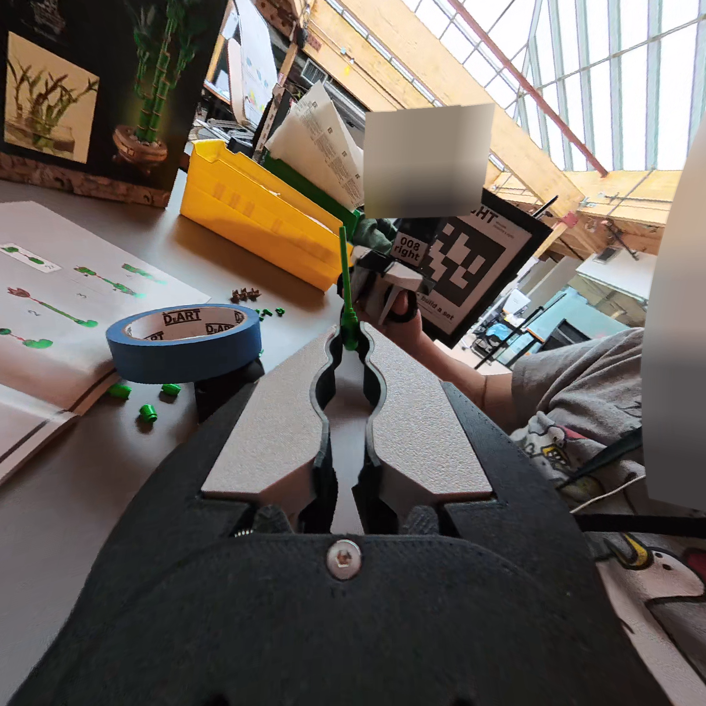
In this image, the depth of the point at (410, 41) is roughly 4707 millimetres.
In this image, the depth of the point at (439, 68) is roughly 4830 millimetres.
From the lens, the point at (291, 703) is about 37 millimetres away.
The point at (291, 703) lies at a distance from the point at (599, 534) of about 304 millimetres.
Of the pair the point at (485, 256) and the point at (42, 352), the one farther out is the point at (485, 256).
